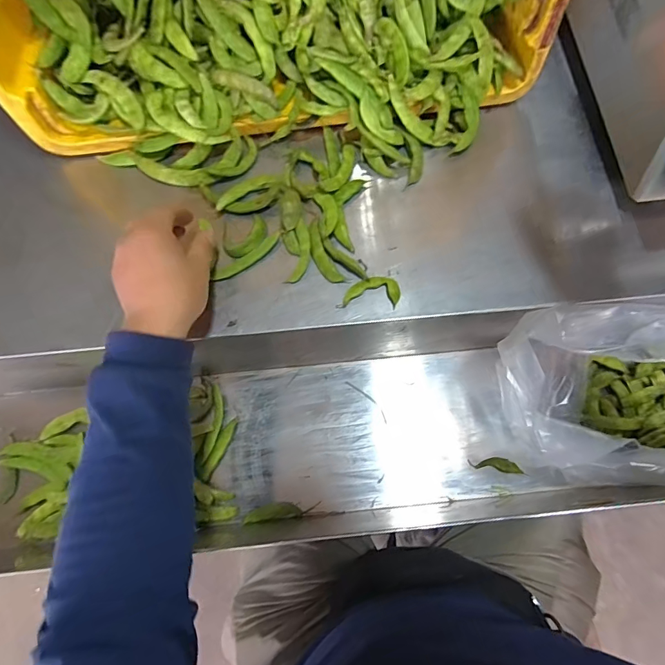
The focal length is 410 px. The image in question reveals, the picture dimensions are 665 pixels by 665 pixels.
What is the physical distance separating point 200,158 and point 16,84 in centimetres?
18.7

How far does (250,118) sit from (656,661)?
1384 millimetres

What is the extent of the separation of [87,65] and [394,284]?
0.417 meters

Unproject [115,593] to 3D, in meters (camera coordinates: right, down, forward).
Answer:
(-0.145, 0.175, 0.275)

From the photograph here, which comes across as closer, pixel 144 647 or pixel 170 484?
pixel 144 647

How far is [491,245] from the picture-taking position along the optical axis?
18.56 inches

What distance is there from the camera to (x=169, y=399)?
336mm

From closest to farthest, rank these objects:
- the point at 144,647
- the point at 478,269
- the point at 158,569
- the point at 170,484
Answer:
1. the point at 144,647
2. the point at 158,569
3. the point at 170,484
4. the point at 478,269

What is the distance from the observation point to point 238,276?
46.6 centimetres

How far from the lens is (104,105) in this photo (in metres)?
0.500

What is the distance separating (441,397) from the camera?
56.3cm

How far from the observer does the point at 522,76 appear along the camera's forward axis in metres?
0.486

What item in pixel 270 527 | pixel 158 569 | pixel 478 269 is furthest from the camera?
pixel 270 527

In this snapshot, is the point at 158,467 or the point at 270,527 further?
the point at 270,527

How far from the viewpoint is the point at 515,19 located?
461 mm

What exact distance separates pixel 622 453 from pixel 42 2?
2.544ft

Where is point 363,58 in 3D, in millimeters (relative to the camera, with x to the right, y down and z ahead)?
(38, -320, 497)

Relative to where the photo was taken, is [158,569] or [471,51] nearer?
[158,569]

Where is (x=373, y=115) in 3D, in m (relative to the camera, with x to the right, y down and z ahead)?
(0.047, -0.245, 0.476)

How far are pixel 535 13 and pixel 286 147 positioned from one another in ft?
0.982

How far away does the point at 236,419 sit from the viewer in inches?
22.03

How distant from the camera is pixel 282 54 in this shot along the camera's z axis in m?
0.496

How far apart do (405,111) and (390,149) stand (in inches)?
1.73
